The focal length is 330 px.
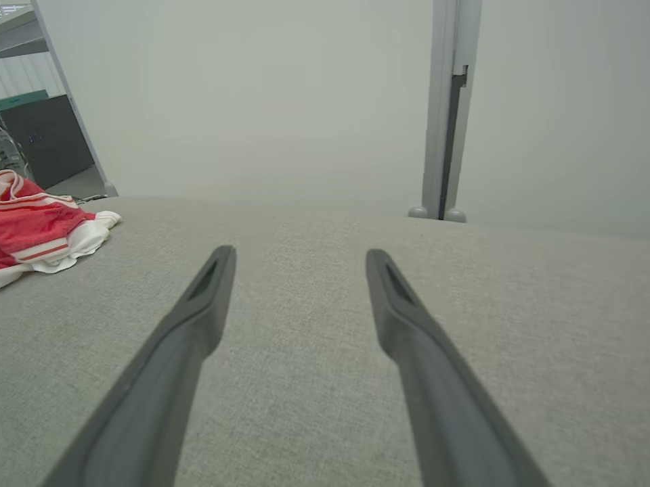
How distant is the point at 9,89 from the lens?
80.36 inches

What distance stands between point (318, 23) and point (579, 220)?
1.879ft

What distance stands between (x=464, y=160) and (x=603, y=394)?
0.491 metres

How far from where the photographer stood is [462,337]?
0.234 m

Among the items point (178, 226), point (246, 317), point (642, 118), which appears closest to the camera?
point (246, 317)

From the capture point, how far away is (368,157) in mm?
673

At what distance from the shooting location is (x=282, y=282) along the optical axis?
0.984 ft

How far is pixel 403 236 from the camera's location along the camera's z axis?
0.363 meters

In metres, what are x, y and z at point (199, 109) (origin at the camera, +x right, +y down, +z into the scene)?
(-0.297, -0.317, 0.760)

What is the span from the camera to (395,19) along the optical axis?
1.768ft

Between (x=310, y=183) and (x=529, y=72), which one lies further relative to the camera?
(x=310, y=183)

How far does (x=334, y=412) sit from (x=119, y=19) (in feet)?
3.076

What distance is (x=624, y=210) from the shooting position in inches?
21.80

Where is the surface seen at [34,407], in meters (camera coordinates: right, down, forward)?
(-0.201, 0.114, 0.210)

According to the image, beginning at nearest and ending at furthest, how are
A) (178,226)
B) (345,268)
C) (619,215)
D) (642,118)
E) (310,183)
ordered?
(345,268) < (178,226) < (642,118) < (619,215) < (310,183)

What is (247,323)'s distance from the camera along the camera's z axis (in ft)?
0.842

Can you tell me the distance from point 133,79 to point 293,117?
44.8 cm

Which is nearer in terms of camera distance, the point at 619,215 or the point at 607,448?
the point at 607,448

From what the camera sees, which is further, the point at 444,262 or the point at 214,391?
the point at 444,262

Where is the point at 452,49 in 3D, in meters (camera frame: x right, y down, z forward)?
(0.205, -0.313, 0.537)

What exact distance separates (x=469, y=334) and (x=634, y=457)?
3.91 inches

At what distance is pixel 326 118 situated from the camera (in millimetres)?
662

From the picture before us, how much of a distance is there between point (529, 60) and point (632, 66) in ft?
0.431
